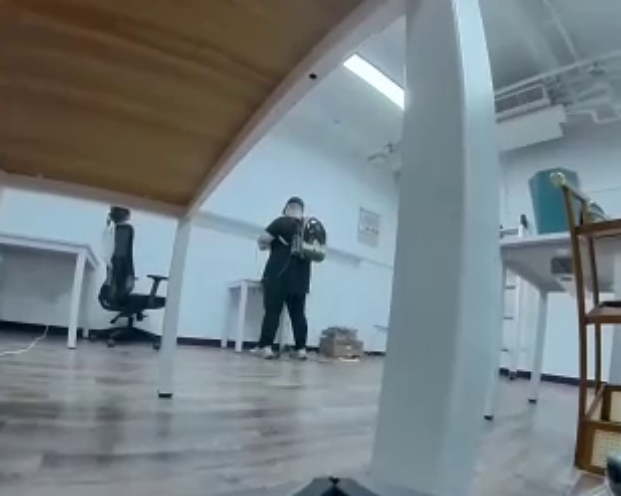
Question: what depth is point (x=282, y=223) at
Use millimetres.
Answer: approximately 2995 millimetres

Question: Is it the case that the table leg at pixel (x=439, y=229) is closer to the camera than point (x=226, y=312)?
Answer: yes

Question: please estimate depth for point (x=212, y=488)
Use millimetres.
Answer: approximately 403 millimetres

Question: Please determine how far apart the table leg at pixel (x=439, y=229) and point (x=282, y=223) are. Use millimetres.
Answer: approximately 2850 millimetres

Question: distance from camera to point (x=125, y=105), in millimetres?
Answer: approximately 612 millimetres

